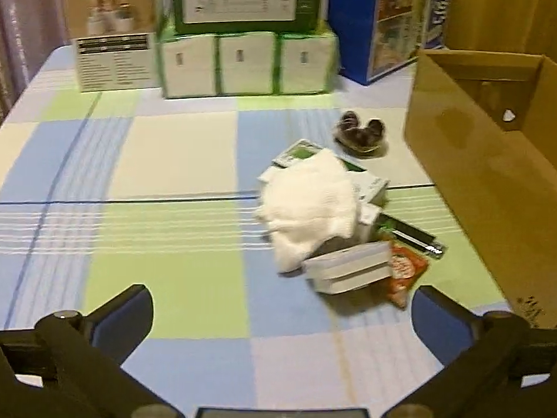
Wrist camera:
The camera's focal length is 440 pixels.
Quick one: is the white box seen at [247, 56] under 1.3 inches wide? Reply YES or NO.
NO
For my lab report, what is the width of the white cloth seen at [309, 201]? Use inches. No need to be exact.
3 inches
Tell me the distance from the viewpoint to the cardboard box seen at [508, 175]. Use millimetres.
356 millimetres
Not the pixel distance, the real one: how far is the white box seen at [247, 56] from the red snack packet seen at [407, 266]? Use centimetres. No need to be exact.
37 centimetres
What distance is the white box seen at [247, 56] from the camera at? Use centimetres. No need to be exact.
60 centimetres
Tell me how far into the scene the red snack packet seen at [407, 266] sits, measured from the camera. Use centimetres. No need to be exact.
39 centimetres
